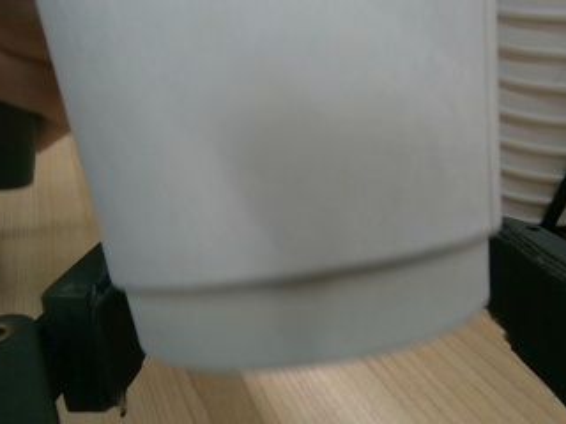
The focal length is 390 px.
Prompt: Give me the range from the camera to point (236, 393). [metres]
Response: 0.156

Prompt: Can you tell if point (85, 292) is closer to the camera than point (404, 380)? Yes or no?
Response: yes

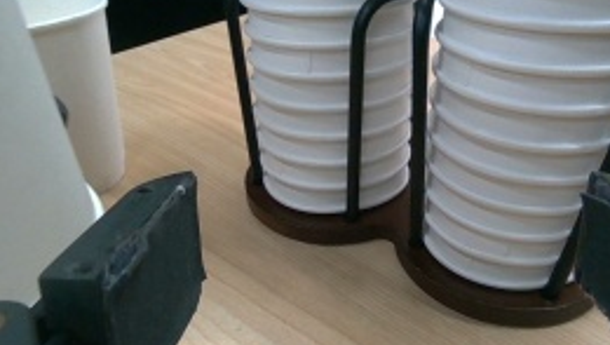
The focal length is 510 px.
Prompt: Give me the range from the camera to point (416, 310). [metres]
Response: 0.228

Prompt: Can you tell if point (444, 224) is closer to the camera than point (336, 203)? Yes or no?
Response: yes

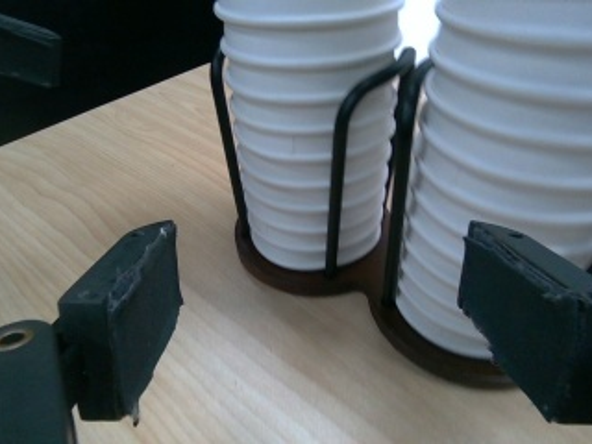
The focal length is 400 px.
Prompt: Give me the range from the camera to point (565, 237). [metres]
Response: 0.143

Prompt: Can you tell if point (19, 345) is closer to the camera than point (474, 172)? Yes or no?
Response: yes

